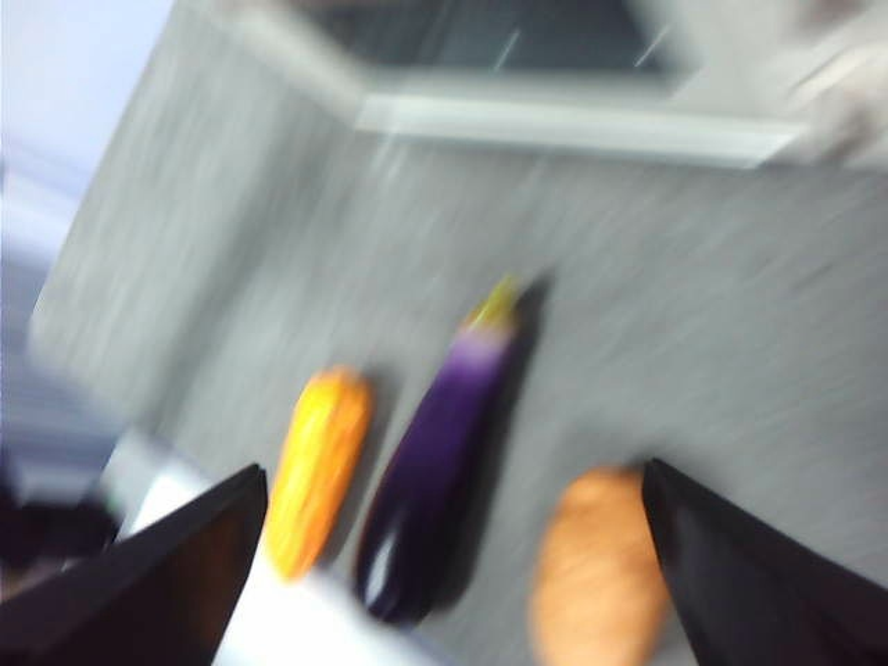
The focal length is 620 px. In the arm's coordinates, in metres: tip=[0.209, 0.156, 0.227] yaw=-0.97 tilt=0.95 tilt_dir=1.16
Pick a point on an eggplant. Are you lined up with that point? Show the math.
Eggplant: at (415, 514)
Where the gripper would land if lowered vertically: (728, 546)
Error right in the image ≈ -0.138 m
Error up in the image ≈ 0.016 m
Image right, in the arm's axes = (cos(yaw), sin(yaw)) = (cos(-0.97), sin(-0.97)) = (0.565, -0.825)
Image up, in the arm's axes = (-sin(yaw), cos(yaw)) = (0.825, 0.565)
Move = error right × image right + error up × image up = -0.138 × (0.565, -0.825) + 0.016 × (0.825, 0.565) = (-0.065, 0.123) m
Target = tip + move = (0.209, 0.156) + (-0.065, 0.123) = (0.144, 0.279) m
Distance to move = √((-0.065)² + 0.123²) = 0.139 m
Lined up (within 0.02 m)? 0.139 ≥ 0.02, so no
